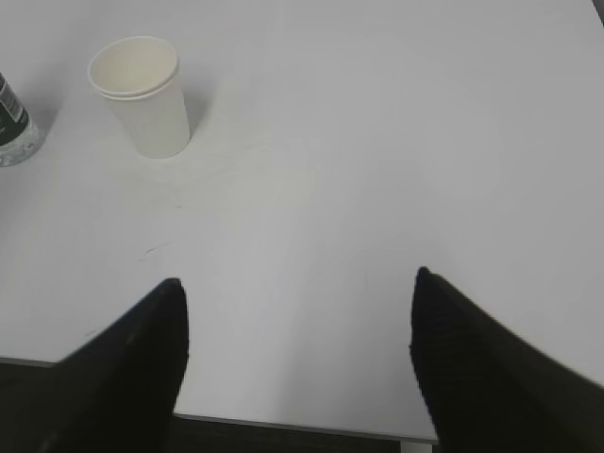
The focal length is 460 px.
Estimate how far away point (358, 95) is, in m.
0.490
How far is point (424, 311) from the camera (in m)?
0.110
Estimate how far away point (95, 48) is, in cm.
54.4
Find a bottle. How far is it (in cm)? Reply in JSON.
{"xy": [22, 139], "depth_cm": 43.0}
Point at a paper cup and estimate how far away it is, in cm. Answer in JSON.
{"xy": [133, 71], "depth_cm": 40.6}
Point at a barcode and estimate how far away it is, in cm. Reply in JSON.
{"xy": [9, 101], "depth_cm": 40.6}
